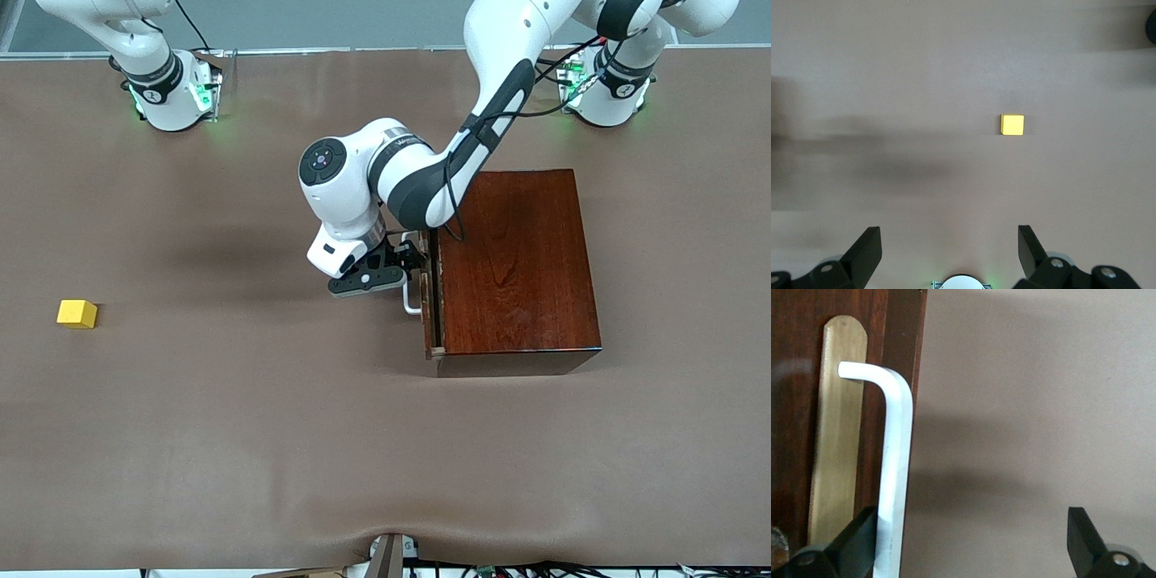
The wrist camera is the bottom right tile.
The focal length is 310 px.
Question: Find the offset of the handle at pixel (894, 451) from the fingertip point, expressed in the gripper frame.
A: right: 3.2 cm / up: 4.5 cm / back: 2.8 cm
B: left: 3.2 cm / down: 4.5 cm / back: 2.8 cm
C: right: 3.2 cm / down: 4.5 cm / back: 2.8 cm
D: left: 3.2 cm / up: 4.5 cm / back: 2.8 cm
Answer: D: left: 3.2 cm / up: 4.5 cm / back: 2.8 cm

